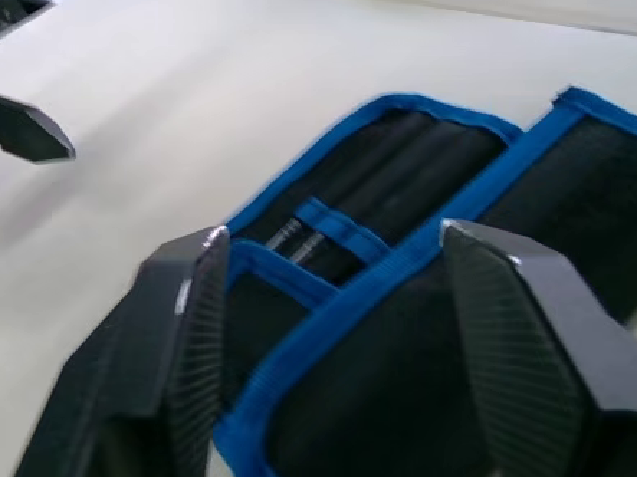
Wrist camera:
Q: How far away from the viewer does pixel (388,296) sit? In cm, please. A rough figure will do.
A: 20 centimetres.
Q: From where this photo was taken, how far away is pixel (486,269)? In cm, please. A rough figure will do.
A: 8 centimetres.
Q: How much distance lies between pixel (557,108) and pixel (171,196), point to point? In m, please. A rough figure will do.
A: 0.20 metres.
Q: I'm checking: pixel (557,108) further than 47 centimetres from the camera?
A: No.
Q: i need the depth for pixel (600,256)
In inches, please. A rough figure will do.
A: 7 inches.
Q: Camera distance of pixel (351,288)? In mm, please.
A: 208 millimetres.
